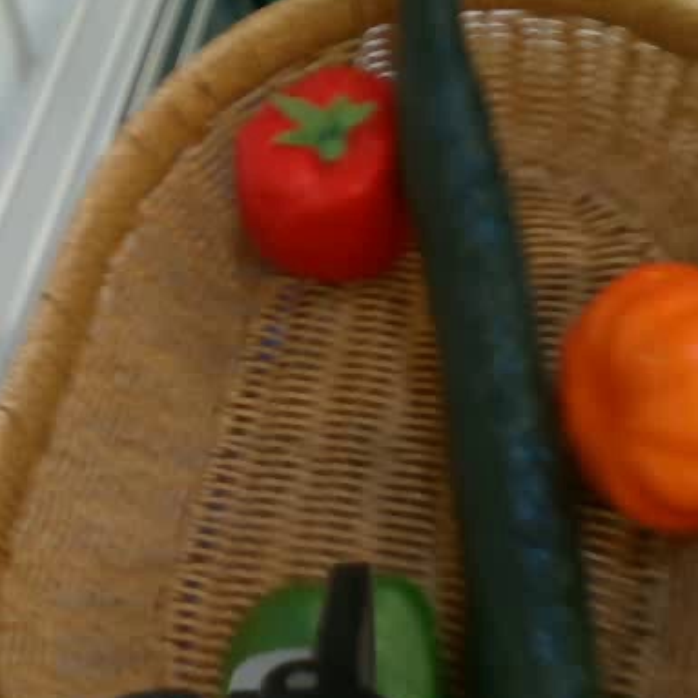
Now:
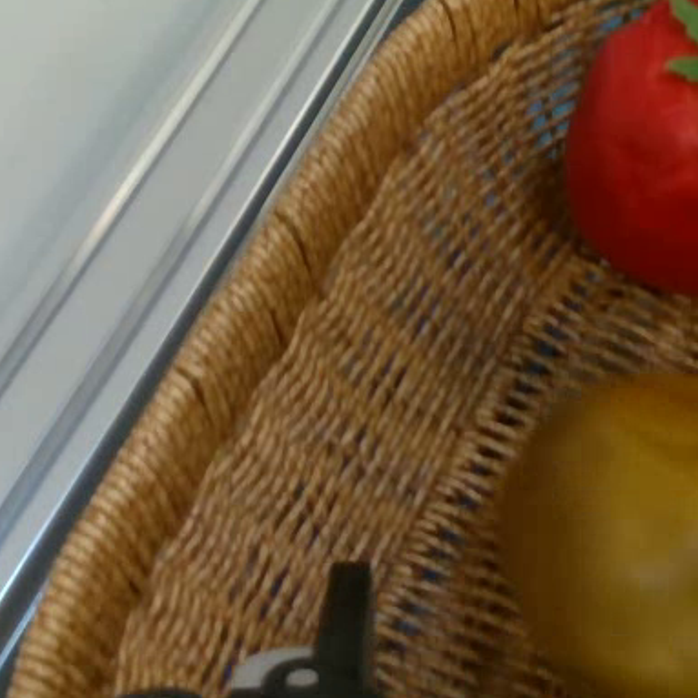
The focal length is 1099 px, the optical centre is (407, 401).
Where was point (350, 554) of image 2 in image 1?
[158, 508]
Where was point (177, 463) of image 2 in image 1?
[11, 466]
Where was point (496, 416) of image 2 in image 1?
[242, 394]
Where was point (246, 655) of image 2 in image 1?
[96, 585]
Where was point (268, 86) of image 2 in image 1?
[51, 213]
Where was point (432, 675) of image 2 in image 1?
[228, 568]
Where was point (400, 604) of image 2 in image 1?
[200, 531]
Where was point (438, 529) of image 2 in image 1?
[217, 476]
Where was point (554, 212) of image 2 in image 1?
[253, 250]
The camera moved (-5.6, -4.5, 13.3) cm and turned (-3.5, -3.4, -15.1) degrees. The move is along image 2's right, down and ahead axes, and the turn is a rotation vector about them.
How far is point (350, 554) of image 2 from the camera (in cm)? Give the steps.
Same point in image 1: (158, 508)
Lens distortion: small
Without the rotation = (158, 508) rotated by (3.5, 3.4, 15.1) degrees = (215, 381)
Disparity in y = 381 - 554 = -173 px
Pixels from centre = 381 - 401 = -20 px
Depth = (focal length × move down - pixels from centre × move ahead) / disparity = (1099 × (-4.5) - (-20) × 13.3) / (-173) = (-4945.5 - (-266)) / (-173) = -4679.5 / (-173) = 27.0 cm
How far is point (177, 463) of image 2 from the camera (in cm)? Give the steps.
Same point in image 1: (11, 466)
Lens distortion: small
Without the rotation = (11, 466) rotated by (3.5, 3.4, 15.1) degrees = (88, 304)
Disparity in y = 304 - 463 = -159 px
Pixels from centre = 304 - 401 = -97 px
Depth = (focal length × move down - pixels from centre × move ahead) / disparity = (1099 × (-4.5) - (-97) × 13.3) / (-159) = (-4945.5 - (-1290.1)) / (-159) = -3655.4 / (-159) = 23.0 cm
